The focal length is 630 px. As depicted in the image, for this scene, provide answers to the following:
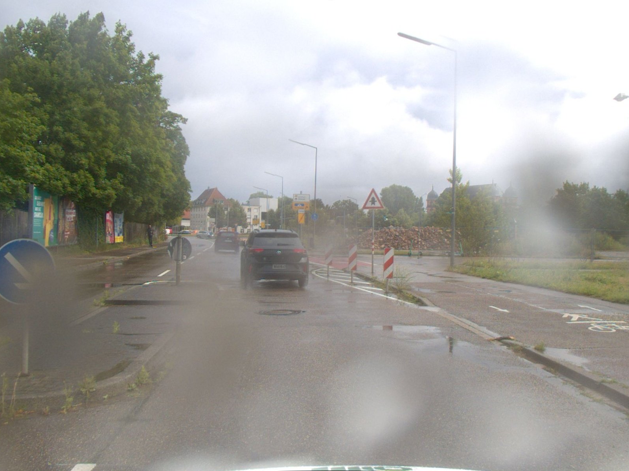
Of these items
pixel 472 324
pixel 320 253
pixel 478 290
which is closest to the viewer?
pixel 472 324

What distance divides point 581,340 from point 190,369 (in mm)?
5160

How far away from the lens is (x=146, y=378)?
6347 mm

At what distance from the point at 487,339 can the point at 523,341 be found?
2.11 ft

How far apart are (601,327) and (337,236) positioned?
13.6 m

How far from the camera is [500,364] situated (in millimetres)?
7337

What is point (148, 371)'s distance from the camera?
6433mm

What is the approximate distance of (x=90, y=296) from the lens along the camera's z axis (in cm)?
630

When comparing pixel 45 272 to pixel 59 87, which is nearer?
pixel 45 272

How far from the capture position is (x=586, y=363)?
713 centimetres

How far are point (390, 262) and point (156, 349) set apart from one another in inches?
400

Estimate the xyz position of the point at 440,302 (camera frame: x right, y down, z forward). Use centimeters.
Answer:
(269, 137, 1347)

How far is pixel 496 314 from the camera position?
37.6 ft

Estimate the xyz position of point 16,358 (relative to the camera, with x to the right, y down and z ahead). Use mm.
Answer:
(-2823, 1110, 6087)

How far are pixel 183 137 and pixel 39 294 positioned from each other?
6307cm

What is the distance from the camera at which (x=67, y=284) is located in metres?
6.13

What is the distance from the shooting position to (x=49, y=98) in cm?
2935

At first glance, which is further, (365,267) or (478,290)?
(365,267)

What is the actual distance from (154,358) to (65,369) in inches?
45.5

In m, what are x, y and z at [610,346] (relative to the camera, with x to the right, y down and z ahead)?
(3.79, 1.36, 8.06)

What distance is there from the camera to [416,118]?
891 inches

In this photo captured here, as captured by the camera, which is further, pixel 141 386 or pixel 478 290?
pixel 478 290

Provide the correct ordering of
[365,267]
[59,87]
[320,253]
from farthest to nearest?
[59,87], [320,253], [365,267]
